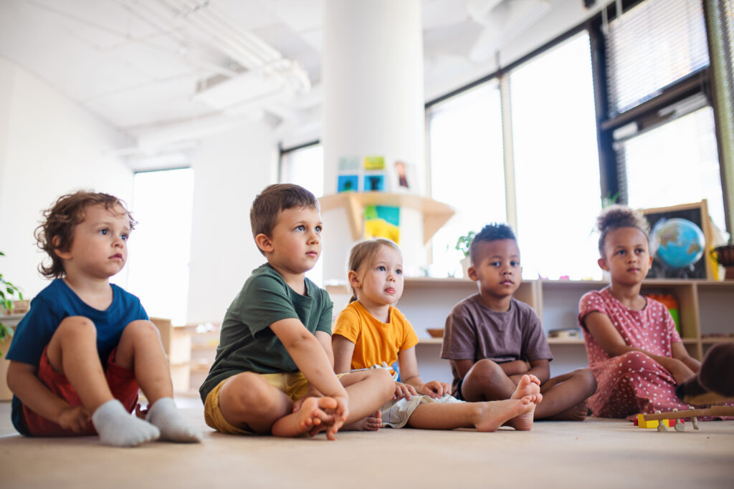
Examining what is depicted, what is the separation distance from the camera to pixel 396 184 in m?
3.65

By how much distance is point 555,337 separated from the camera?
2977 millimetres

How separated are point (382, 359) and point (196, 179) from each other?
238 inches

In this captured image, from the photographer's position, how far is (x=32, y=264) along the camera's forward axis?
6391 millimetres

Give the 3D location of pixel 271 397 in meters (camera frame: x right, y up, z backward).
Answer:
(-0.20, -0.32, -1.21)

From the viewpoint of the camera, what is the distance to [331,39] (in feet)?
13.2

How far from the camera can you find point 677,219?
3168 mm

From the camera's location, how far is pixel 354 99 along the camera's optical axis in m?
3.83

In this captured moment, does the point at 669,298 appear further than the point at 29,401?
Yes

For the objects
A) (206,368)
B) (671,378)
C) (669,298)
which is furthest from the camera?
(206,368)

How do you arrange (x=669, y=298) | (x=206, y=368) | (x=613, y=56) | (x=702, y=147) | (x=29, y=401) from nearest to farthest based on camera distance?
(x=29, y=401)
(x=669, y=298)
(x=702, y=147)
(x=613, y=56)
(x=206, y=368)

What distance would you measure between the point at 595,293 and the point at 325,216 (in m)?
1.96

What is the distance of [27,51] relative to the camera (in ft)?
19.5

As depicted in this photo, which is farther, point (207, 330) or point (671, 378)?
point (207, 330)

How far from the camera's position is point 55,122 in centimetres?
670

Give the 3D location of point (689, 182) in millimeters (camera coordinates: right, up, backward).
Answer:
(2108, 402, -3816)

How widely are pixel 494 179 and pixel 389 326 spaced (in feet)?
12.5

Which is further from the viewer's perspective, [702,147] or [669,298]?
[702,147]

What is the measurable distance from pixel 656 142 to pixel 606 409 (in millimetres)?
2523

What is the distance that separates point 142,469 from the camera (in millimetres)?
780

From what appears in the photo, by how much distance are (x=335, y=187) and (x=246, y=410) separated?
260cm

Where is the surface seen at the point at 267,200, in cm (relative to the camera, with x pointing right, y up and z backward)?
(-25, 11, -149)

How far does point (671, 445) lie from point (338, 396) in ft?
2.13
